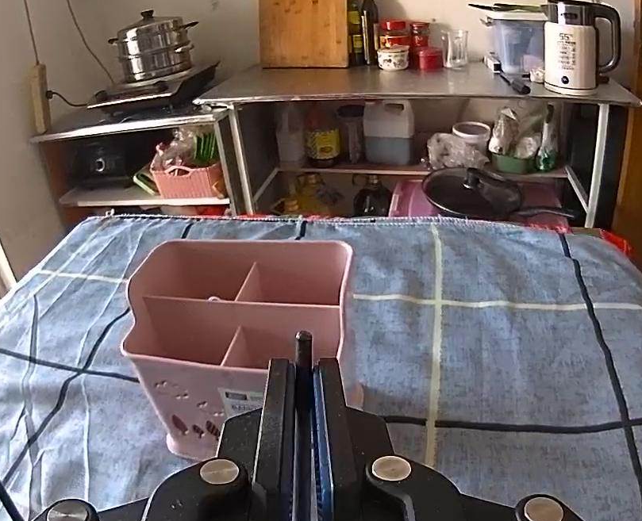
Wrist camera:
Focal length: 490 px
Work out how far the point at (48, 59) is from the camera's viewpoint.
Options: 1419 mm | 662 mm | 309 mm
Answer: 1419 mm
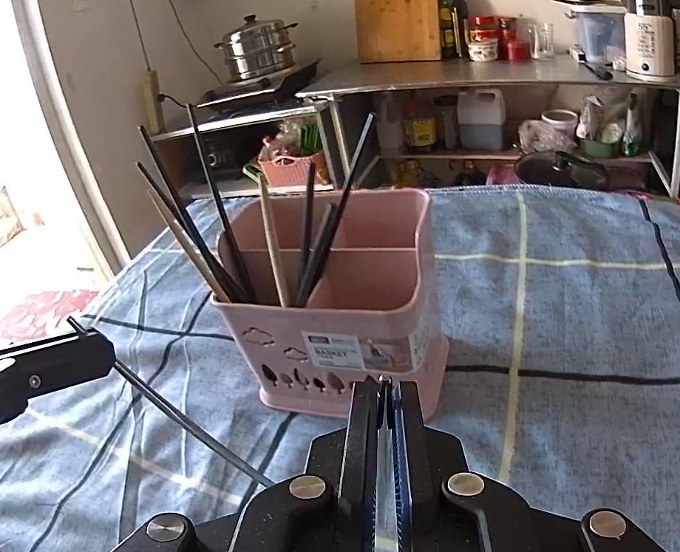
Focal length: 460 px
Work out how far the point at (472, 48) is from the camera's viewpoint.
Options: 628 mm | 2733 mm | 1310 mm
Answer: 1310 mm
